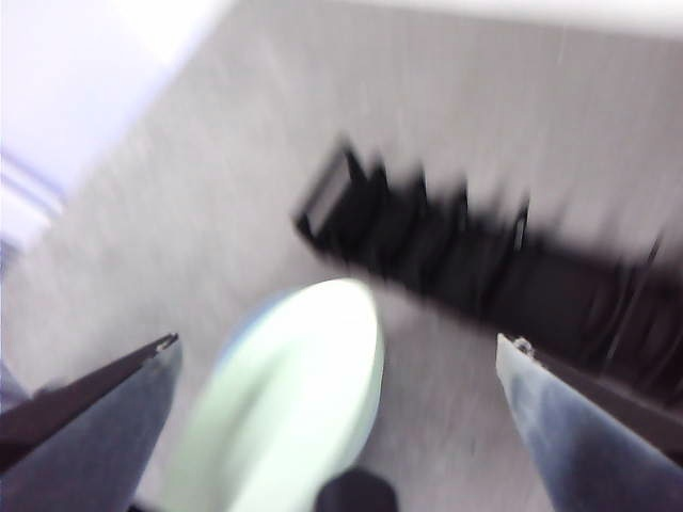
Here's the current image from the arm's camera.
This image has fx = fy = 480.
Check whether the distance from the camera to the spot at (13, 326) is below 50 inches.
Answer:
yes
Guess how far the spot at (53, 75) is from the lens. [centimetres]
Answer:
125.4 centimetres
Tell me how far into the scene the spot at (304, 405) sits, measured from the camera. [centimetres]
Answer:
36.6 centimetres
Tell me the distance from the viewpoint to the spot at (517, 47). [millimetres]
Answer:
637 millimetres
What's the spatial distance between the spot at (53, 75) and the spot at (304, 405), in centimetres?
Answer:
129.2 centimetres
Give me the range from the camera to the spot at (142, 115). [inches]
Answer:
33.7 inches
